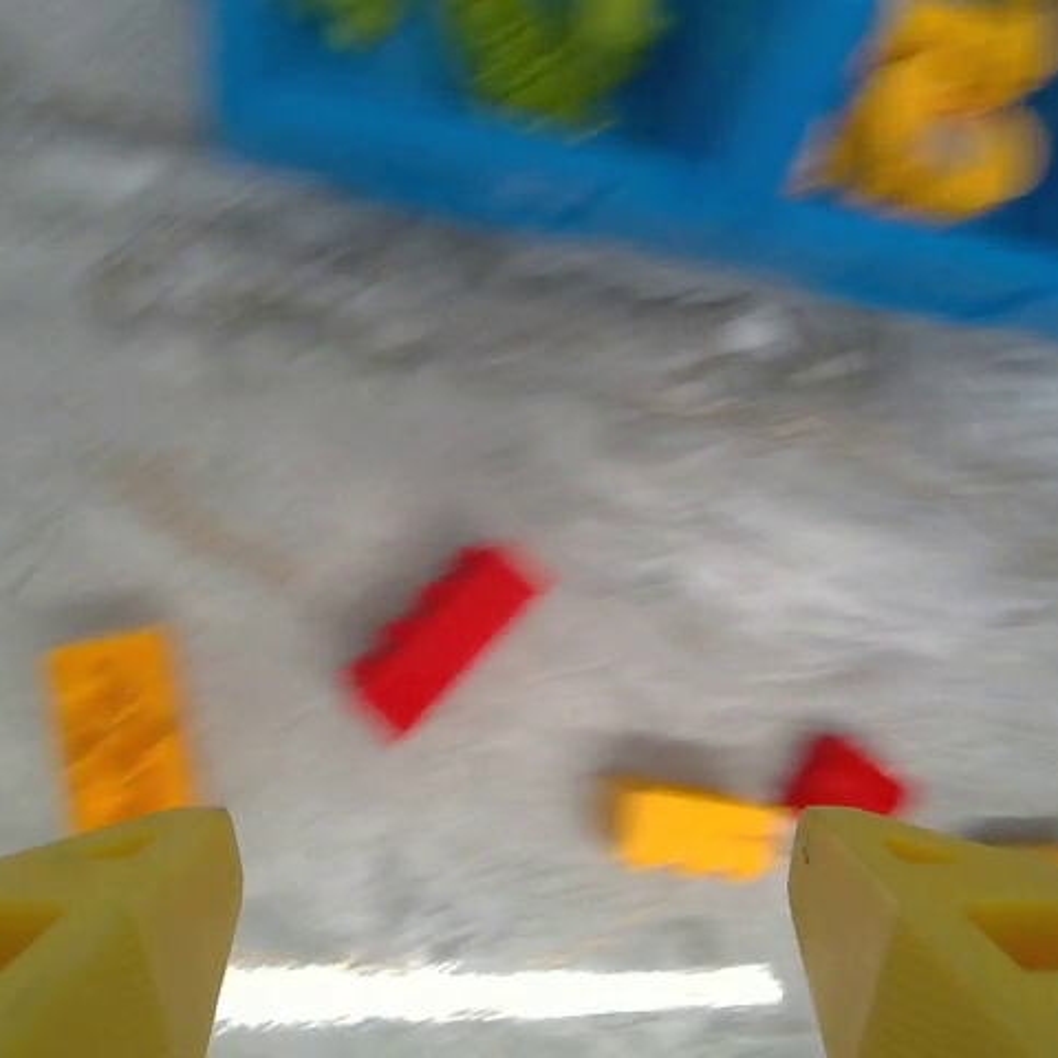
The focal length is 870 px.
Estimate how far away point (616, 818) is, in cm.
26.7
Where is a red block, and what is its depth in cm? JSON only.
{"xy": [459, 616], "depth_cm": 24.6}
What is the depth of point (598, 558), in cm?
29.1
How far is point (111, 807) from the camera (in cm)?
23.0
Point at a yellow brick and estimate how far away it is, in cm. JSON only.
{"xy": [699, 832], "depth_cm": 25.5}
